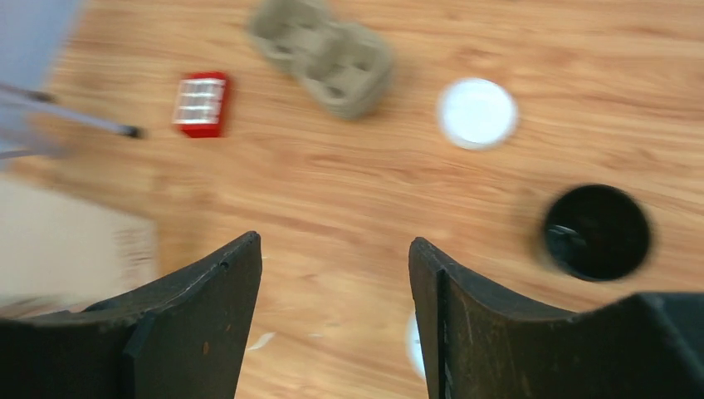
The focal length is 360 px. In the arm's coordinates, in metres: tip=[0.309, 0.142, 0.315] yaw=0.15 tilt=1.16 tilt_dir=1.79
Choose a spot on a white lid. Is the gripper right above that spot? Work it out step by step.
White lid: at (477, 110)
Going straight down, the gripper lands at: (386, 279)
Offset right in the image ≈ 0.123 m
Offset up in the image ≈ 0.203 m
Image right, in the arm's axes = (cos(yaw), sin(yaw)) = (cos(0.15), sin(0.15)) = (0.989, 0.149)
Image up, in the arm's axes = (-sin(yaw), cos(yaw)) = (-0.149, 0.989)
Move = offset right × image right + offset up × image up = 0.123 × (0.989, 0.149) + 0.203 × (-0.149, 0.989) = (0.091, 0.219) m
Goal = tip + move = (0.309, 0.142) + (0.091, 0.219) = (0.400, 0.361) m
Length of the move = √(0.091² + 0.219²) = 0.237 m
Lined up (within 0.02 m)? 0.237 ≥ 0.02, so no
